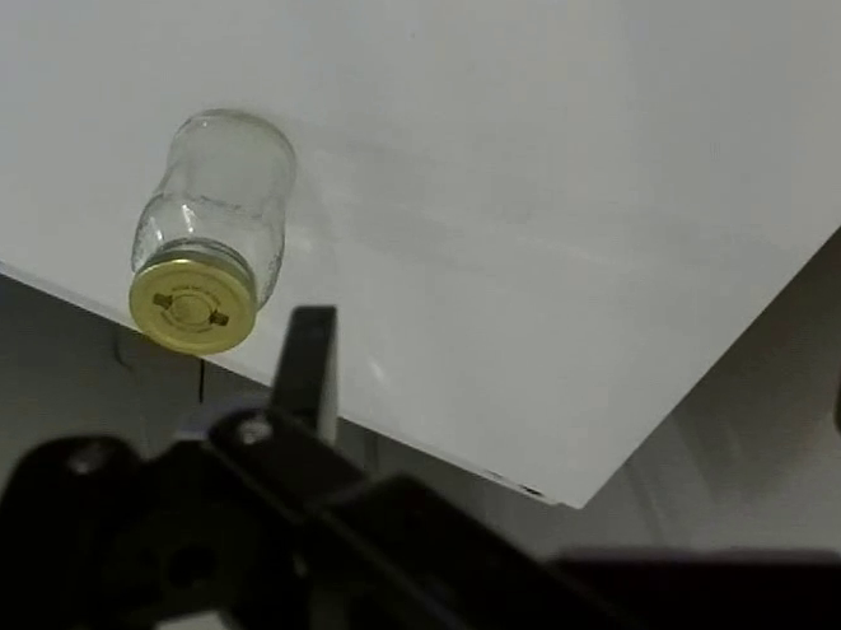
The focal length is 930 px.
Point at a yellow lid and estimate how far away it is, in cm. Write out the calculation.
Position in the image: (190, 287)
Opposite edges: (130, 302), (255, 302)
Size in pixels = 255 - 130 = 125 px
True size ≈ 6.4 cm
Depth = focal length * true size / size in pixels = 930 * 6.4 / 125 = 47.6 cm
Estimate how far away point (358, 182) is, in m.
0.650
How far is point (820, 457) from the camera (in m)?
0.868
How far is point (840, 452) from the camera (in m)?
0.852
